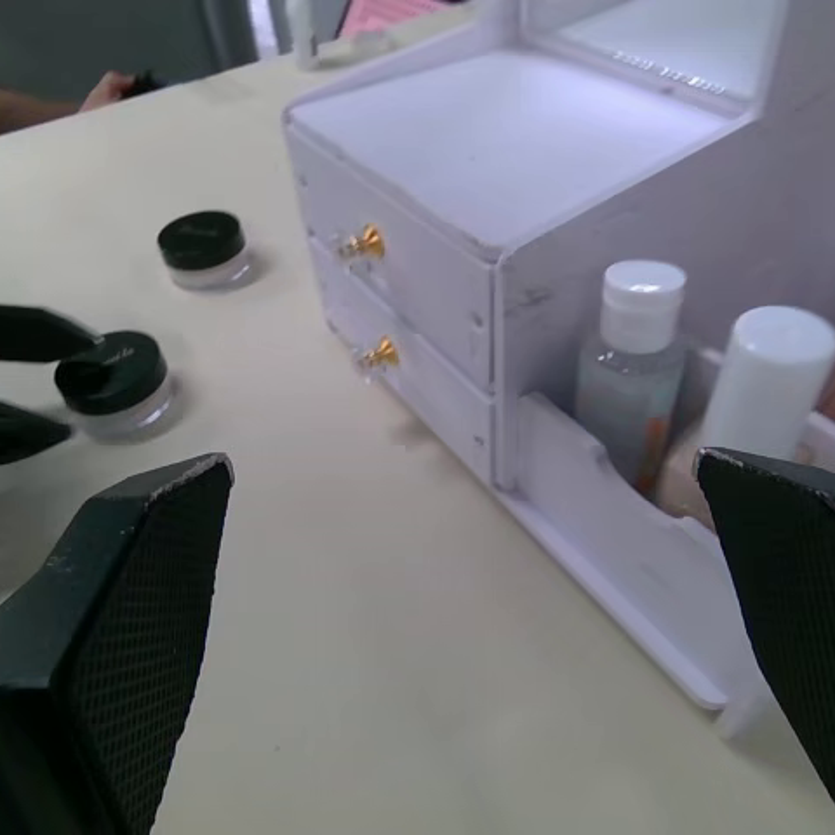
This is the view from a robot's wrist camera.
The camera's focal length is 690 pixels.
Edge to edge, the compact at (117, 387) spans five centimetres.
